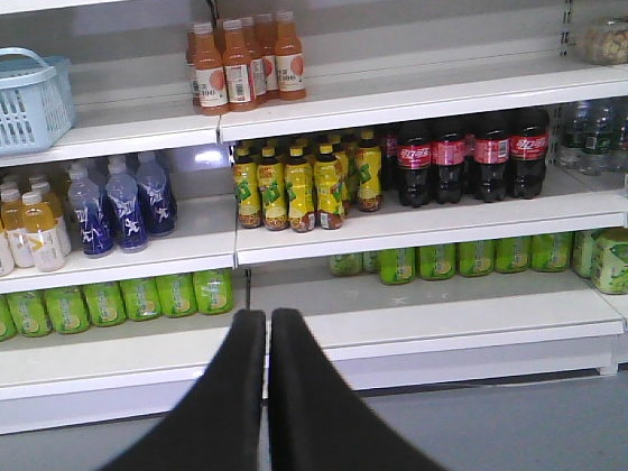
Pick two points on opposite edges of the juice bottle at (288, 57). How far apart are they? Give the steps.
Physical size ≈ 17.6 cm
Opposite edges: (284, 11), (293, 99)
Size in the image = sqrt((293 - 284)^2 + (99 - 11)^2) = 88 px
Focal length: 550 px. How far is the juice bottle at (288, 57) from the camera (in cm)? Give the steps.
Depth = focal length * physical size / size in the image = 550 * 17.6 / 88 = 110.0 cm
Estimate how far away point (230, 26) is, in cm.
108.0
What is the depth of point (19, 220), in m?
1.15
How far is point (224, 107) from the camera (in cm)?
111.6
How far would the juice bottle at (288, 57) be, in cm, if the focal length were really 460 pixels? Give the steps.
Depth = focal length * physical size / size in the image = 460 * 17.6 / 88 = 92.0 cm
